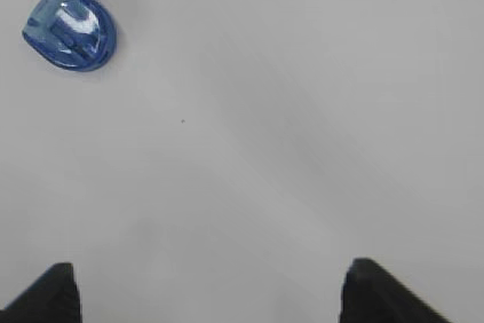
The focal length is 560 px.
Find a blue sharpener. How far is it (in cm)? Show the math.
Pixel: (70, 26)
Edges: (38, 1), (107, 61)
Size in pixels = sqrt((107 - 38)**2 + (61 - 1)**2) = 91 px
Physical size ~ 4.2 cm
Distance from the camera = focal length * physical size / size in pixels = 560 * 4.2 / 91 = 25.8 cm
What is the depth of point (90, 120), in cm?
28.7
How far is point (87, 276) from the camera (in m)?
0.30
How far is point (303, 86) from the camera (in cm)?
27.8
